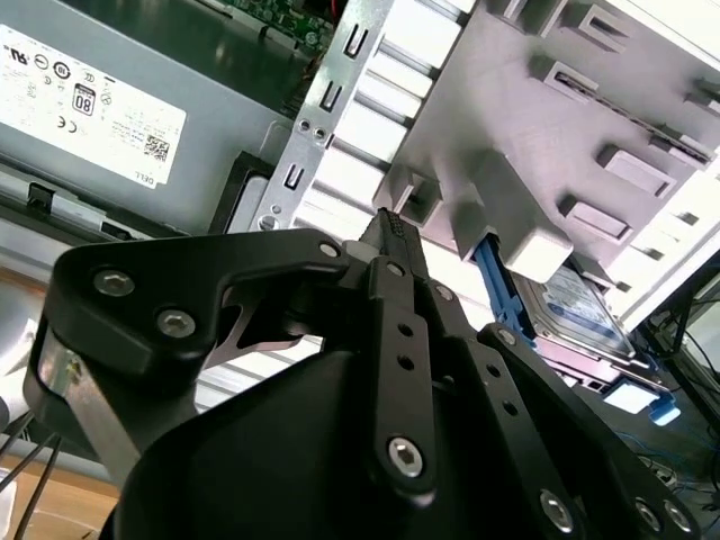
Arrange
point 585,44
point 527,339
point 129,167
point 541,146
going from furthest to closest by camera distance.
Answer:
point 541,146 → point 585,44 → point 527,339 → point 129,167

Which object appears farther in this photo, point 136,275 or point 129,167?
point 129,167

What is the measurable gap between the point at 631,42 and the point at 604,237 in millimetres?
149

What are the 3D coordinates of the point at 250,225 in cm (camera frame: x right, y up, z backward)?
(-5.0, 1.9, -20.6)

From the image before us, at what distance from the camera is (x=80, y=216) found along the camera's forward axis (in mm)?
210

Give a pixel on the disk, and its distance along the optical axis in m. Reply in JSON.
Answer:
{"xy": [579, 305], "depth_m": 0.309}

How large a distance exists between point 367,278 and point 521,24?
0.26m

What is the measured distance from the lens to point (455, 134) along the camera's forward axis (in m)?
0.34

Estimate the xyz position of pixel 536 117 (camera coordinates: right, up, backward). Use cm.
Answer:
(13.3, 11.3, -33.3)

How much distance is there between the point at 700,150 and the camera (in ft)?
1.03

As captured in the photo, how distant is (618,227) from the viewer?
36.7 cm

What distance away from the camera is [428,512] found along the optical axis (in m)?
0.06

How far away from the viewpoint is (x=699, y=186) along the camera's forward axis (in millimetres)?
362

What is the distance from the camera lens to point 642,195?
360 millimetres

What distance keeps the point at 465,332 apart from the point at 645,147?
320 mm

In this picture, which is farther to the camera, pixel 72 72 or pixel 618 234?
pixel 618 234

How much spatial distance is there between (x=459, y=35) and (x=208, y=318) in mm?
306

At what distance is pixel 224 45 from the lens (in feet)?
0.97
